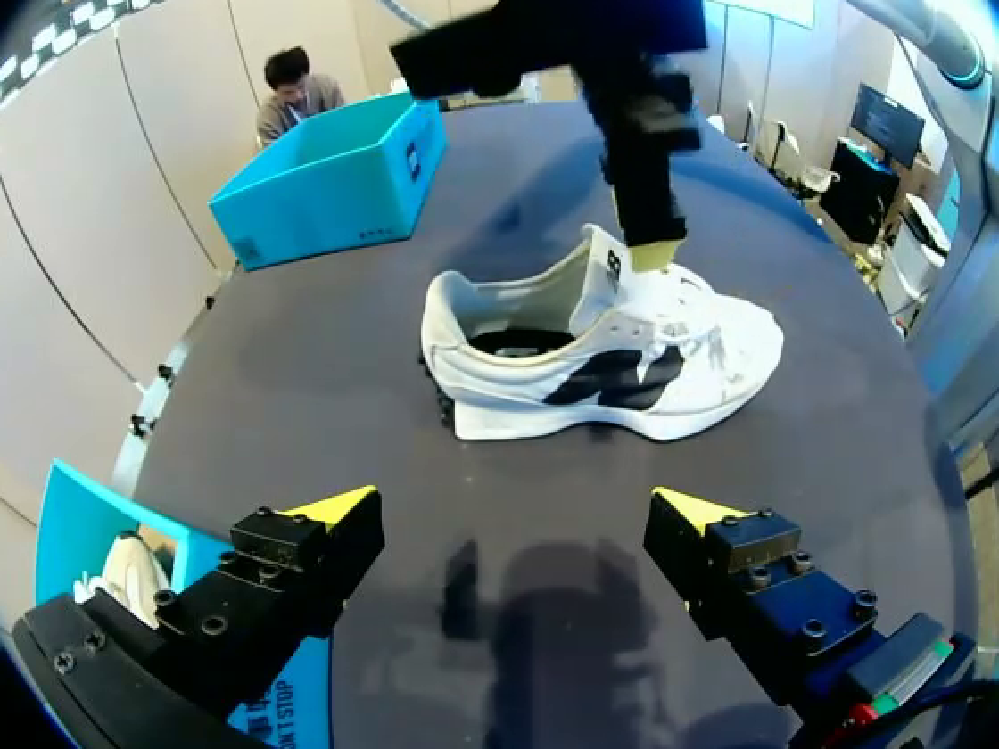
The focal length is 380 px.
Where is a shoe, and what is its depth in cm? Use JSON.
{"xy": [589, 341], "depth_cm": 21.8}
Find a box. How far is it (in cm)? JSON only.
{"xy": [339, 182], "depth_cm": 39.4}
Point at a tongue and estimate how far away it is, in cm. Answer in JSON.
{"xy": [610, 263], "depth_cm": 23.2}
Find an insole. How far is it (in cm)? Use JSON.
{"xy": [514, 341], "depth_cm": 28.8}
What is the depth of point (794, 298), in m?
0.35
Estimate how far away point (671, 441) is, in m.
0.27
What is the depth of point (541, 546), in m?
0.23
